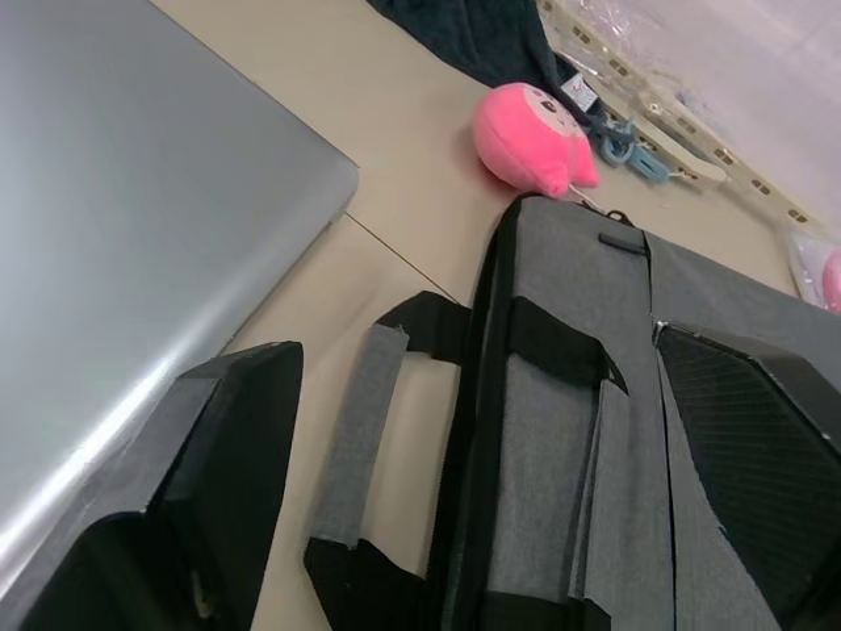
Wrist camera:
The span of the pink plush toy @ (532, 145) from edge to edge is 6.6 cm.
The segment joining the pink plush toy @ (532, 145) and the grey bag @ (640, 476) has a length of 20.5 cm.
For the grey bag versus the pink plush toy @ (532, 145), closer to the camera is the grey bag.
